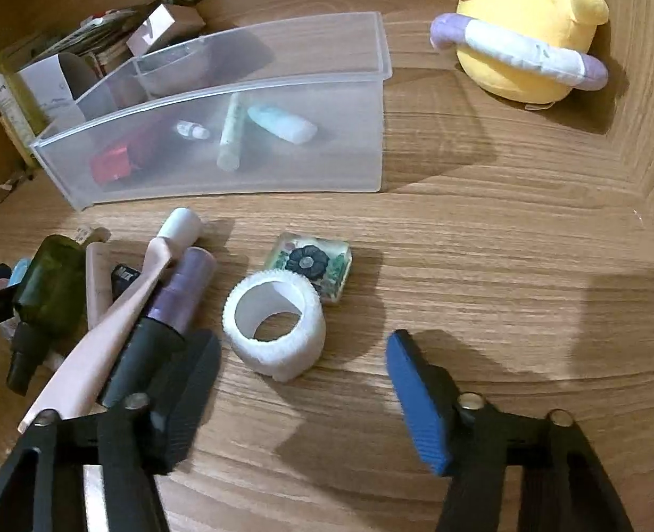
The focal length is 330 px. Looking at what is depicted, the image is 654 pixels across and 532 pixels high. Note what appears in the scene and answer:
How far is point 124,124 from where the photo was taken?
151mm

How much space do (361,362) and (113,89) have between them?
0.319 m

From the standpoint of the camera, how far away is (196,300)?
0.142 metres

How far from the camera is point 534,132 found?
205 millimetres

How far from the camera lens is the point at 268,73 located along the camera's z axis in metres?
0.264

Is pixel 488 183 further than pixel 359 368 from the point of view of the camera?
Yes

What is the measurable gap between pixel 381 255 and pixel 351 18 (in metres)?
0.207

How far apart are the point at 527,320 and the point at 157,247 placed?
0.584ft

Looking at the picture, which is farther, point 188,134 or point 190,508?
point 188,134

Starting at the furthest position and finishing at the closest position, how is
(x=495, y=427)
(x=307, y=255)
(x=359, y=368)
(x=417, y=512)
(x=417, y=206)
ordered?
(x=417, y=206) → (x=307, y=255) → (x=359, y=368) → (x=417, y=512) → (x=495, y=427)

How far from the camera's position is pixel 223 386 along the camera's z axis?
12.6cm

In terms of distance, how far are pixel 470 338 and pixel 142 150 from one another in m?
0.204

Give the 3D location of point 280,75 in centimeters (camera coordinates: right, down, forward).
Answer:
(-4.1, -17.6, 26.6)

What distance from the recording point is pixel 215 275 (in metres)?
0.162

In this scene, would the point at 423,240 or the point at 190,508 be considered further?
the point at 423,240

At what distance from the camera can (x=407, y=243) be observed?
15.9 cm

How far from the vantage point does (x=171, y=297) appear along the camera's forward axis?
0.132 meters

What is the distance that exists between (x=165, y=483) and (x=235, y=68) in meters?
0.321

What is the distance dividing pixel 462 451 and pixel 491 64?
244 mm

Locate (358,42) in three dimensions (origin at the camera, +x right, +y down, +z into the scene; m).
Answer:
(0.030, -0.188, 0.232)

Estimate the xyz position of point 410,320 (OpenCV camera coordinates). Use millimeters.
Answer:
(35, 23, 135)

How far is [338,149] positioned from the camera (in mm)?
161

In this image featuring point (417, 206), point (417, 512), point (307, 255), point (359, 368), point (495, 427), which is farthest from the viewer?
point (417, 206)
